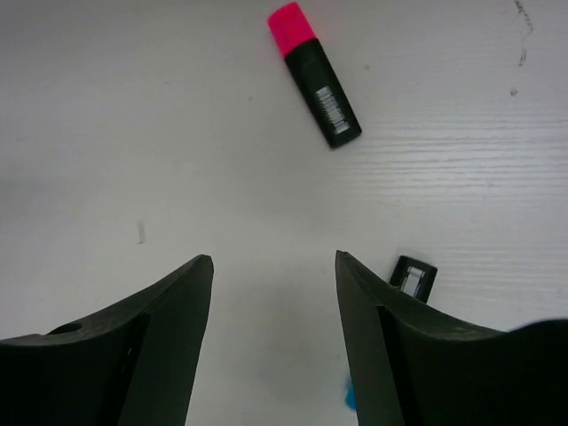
Q1. How far forward, along the gripper's axis, is the pink highlighter from the tips of the jaws? (Unit: centimeters)
A1. About 15.6 cm

Q2. Is it a move to the right to line the TCP up with the pink highlighter? Answer yes or no.
A2. Yes

